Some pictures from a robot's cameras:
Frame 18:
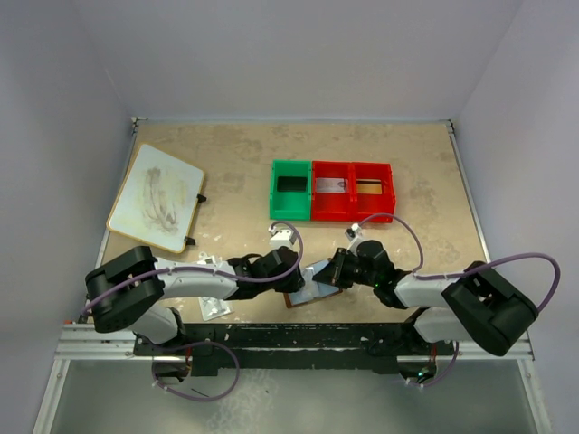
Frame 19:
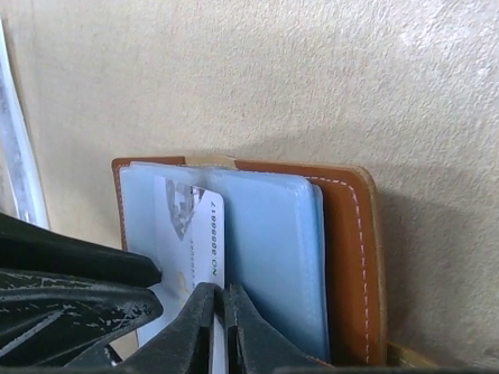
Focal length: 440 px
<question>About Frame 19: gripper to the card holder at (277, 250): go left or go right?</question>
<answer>Right.</answer>
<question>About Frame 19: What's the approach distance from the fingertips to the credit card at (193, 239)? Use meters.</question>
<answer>0.017 m.</answer>
